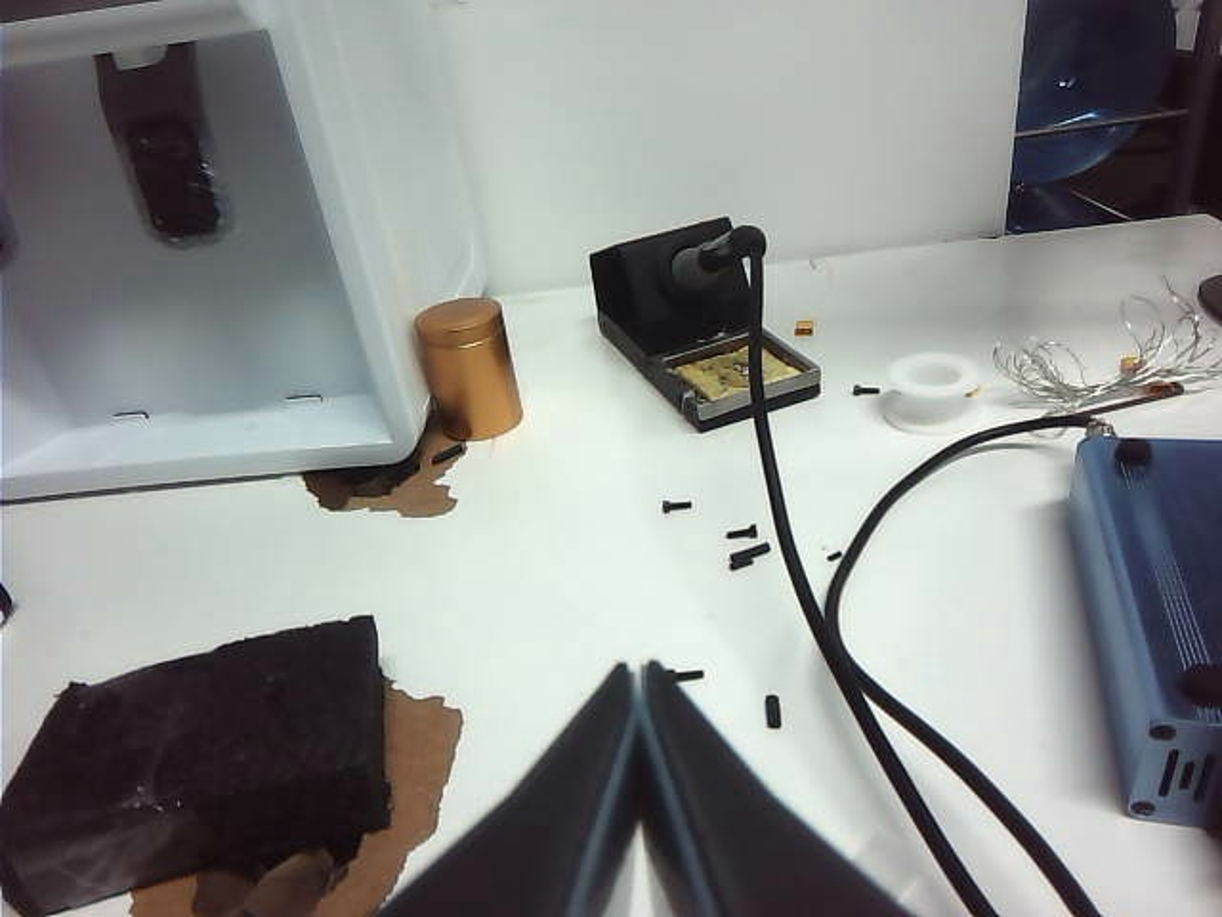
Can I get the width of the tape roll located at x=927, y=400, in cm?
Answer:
About 3.7 cm
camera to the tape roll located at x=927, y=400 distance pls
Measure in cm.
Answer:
About 41.7 cm
